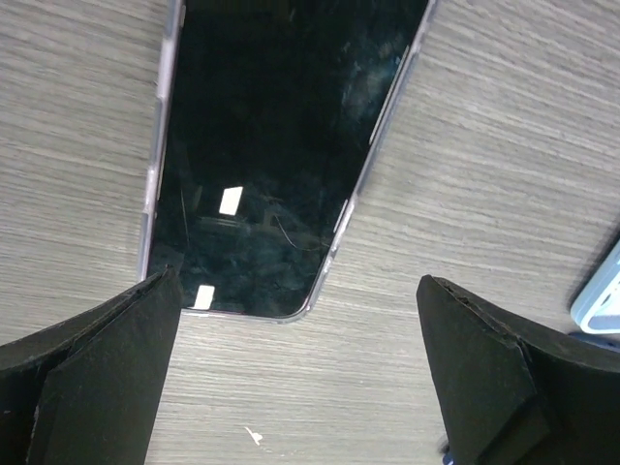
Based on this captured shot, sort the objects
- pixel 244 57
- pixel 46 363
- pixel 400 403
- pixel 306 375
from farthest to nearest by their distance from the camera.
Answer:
pixel 400 403
pixel 306 375
pixel 244 57
pixel 46 363

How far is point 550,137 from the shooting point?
0.553 feet

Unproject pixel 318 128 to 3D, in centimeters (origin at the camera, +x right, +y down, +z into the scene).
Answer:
(0.3, -3.5, 14.2)

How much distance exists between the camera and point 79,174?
0.489ft

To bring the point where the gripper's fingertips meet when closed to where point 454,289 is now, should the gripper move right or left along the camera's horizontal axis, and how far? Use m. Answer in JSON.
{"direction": "right", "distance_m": 0.047}

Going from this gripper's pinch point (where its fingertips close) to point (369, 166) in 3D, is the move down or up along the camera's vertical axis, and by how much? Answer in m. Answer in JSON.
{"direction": "up", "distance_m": 0.044}

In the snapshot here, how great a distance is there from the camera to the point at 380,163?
0.164m

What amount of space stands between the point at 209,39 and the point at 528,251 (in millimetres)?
173

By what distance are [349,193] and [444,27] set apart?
0.212 feet

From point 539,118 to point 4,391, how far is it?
18.2 centimetres

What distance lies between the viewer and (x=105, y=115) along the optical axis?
139 mm

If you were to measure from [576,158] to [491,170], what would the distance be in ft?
0.125

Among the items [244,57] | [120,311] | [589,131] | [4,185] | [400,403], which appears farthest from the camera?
[400,403]

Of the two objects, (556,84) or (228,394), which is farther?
(228,394)

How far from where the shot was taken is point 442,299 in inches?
4.97

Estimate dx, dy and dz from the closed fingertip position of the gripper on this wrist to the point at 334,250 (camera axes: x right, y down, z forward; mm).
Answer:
(14, -11, 29)

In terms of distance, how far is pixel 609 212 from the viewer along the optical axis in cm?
19.7

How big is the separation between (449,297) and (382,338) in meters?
0.112

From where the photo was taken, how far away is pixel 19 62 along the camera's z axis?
0.126 meters

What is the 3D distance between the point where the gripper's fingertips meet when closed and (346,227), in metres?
0.035

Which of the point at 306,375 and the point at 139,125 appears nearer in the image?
the point at 139,125

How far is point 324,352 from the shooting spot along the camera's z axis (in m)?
0.226

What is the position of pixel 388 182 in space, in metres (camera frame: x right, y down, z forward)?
(0.032, -0.020, 0.170)

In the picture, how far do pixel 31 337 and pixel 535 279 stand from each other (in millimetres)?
219

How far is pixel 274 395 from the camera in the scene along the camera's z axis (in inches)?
9.51

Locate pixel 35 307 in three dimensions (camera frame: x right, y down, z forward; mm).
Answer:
(-119, 33, 180)

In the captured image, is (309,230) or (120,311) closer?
(120,311)
